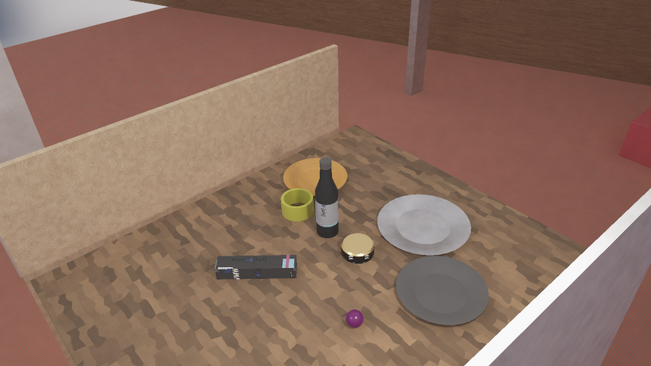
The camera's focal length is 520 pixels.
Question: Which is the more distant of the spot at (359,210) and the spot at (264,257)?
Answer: The spot at (359,210) is more distant.

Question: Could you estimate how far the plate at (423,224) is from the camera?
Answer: Maybe 4.7ft.

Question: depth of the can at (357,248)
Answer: It's 4.3ft away.

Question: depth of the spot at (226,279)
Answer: The spot at (226,279) sits about 4.2ft away.

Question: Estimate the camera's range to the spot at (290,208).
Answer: About 4.7ft from the camera.

